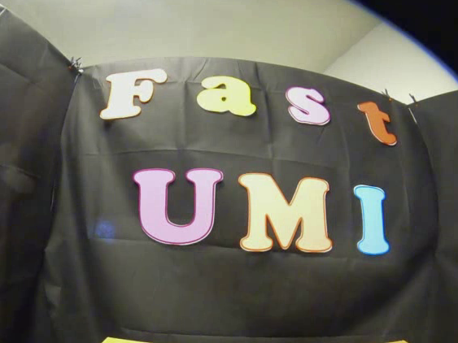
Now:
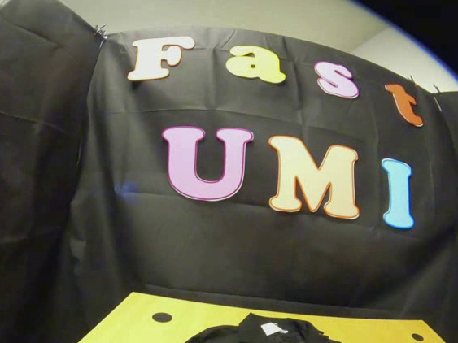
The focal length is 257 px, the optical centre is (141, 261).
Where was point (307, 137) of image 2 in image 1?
[277, 172]
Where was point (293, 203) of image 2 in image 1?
[264, 242]
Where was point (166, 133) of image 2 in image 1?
[137, 176]
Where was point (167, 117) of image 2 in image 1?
[138, 158]
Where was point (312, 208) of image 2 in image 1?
[284, 245]
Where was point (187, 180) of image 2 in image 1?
[158, 224]
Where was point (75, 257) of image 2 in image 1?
[50, 302]
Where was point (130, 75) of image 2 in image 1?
[103, 113]
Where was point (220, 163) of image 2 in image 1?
[190, 206]
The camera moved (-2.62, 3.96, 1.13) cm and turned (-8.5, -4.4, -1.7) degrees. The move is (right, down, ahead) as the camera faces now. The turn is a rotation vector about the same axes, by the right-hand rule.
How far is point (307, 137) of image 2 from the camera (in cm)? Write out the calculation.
Same point in image 1: (277, 172)
Lens distortion: too large to triangulate
Depth ≈ 65.4 cm
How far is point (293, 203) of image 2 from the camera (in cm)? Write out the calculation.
Same point in image 1: (264, 242)
Lens distortion: too large to triangulate
Depth ≈ 72.3 cm
